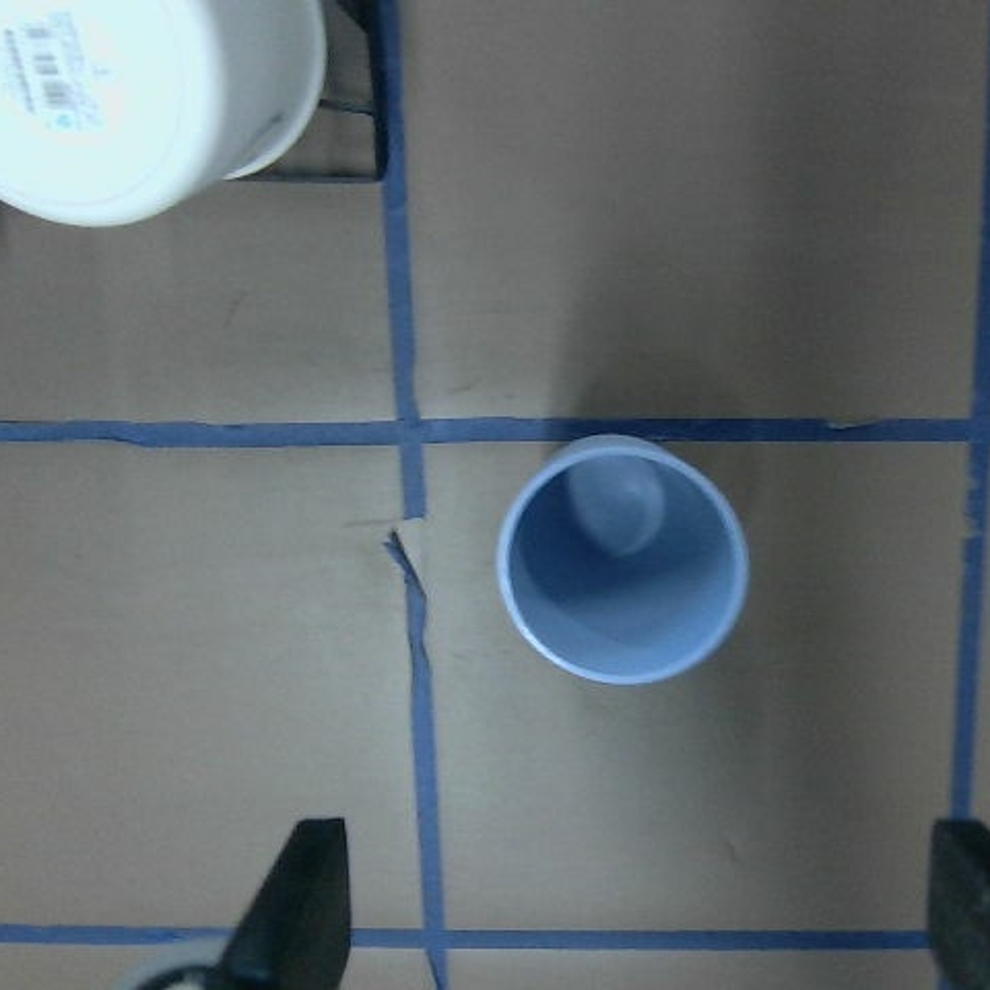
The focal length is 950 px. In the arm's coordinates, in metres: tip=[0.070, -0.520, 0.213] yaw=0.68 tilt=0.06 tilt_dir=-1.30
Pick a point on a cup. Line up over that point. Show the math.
Cup: pixel (623, 559)
Where the gripper would land: (602, 549)
Gap right in the image ≈ 0.009 m
Gap up in the image ≈ -0.005 m
Image right, in the arm's axes = (cos(yaw), sin(yaw)) = (cos(0.68), sin(0.68)) = (0.778, 0.629)
Image up, in the arm's axes = (-sin(yaw), cos(yaw)) = (-0.629, 0.778)
Move = gap right × image right + gap up × image up = 0.009 × (0.778, 0.629) + (-0.005) × (-0.629, 0.778) = (0.010, 0.002) m
Goal = tip + move = (0.070, -0.520) + (0.010, 0.002) = (0.080, -0.518) m
Distance to move = √(0.010² + 0.002²) = 0.010 m
Lined up to begin with (within 0.02 m)? 0.010 < 0.02, so yes
